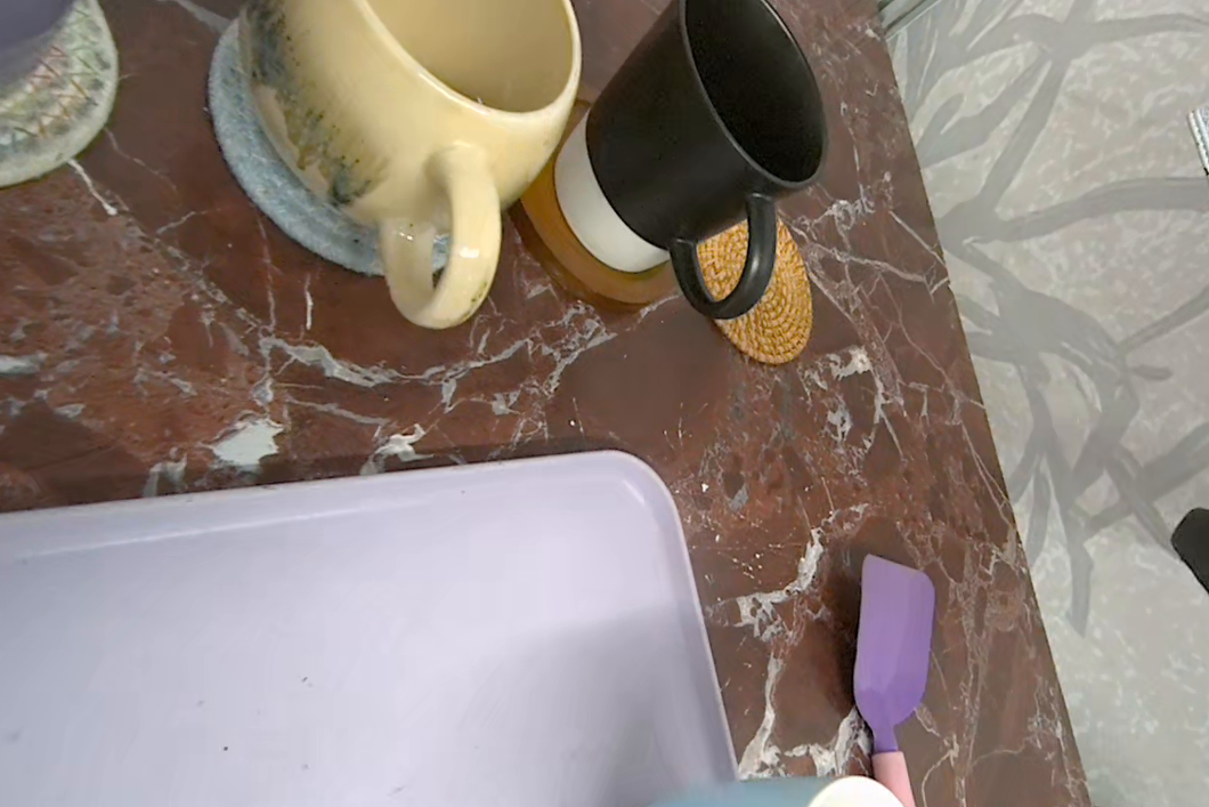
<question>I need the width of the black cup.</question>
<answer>about 81 millimetres</answer>
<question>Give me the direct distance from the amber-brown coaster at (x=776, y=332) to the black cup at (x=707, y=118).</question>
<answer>about 185 millimetres</answer>
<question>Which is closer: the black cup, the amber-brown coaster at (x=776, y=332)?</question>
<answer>the black cup</answer>
